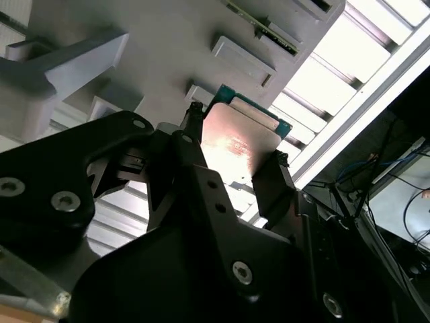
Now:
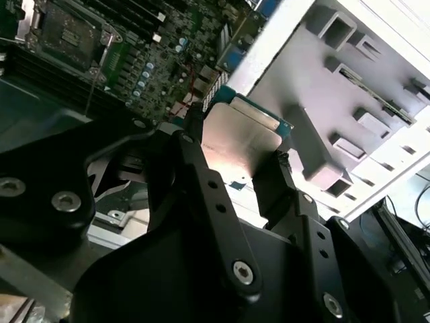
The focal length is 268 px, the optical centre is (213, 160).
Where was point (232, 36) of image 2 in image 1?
out of view
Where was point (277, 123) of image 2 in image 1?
moved
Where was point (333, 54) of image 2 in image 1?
out of view
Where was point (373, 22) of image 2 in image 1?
out of view
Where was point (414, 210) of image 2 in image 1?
[402, 223]
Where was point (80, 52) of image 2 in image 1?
out of view
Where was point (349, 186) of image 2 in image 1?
hidden
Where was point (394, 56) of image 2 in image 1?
out of view
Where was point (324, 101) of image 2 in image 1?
[154, 23]
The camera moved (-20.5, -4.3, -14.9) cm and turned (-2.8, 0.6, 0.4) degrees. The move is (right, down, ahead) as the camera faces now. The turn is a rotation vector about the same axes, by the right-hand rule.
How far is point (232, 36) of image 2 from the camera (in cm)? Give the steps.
Match in image 1: out of view, so can't triangulate
Depth by eye ≈ 20.5 cm
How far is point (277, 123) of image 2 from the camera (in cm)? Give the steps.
Match in image 1: it moved, so can't triangulate
Depth by eye ≈ 14.1 cm
